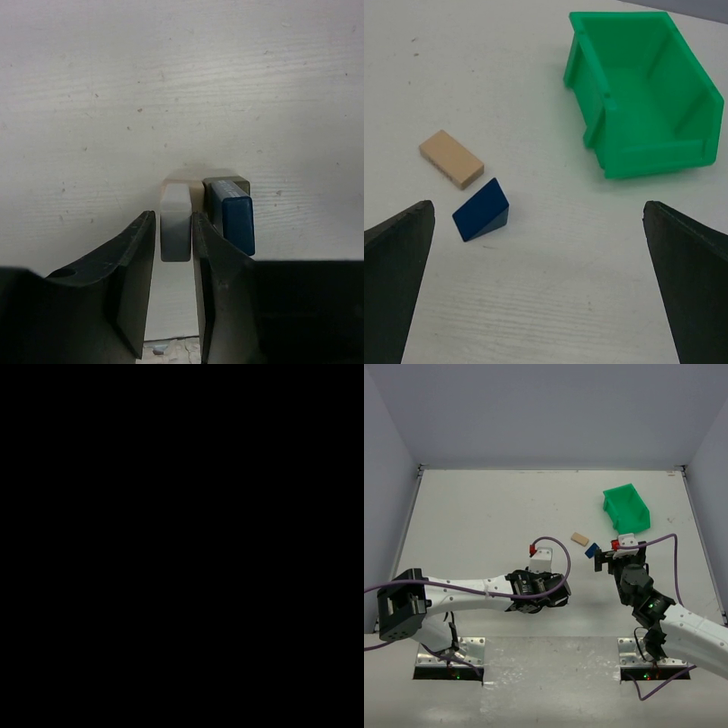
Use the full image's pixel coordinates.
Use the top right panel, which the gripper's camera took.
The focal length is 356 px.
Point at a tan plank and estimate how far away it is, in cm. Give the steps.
Location: (451, 159)
Edge pixels: (429, 138), (475, 180)
Span in the image = sqrt((475 - 429)^2 + (180 - 138)^2) = 62 px
True span ≈ 6.1 cm
Depth = focal length * true span / span in the image = 356 * 6.1 / 62 = 35.0 cm
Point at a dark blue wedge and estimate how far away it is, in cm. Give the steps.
Location: (481, 212)
Edge pixels: (473, 195), (490, 231)
Span in the image = sqrt((490 - 473)^2 + (231 - 195)^2) = 40 px
True span ≈ 3.3 cm
Depth = focal length * true span / span in the image = 356 * 3.3 / 40 = 29.4 cm
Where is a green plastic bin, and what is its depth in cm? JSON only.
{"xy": [646, 109], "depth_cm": 42.2}
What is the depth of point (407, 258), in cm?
11.9
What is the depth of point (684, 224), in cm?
11.1
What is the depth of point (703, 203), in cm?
35.9
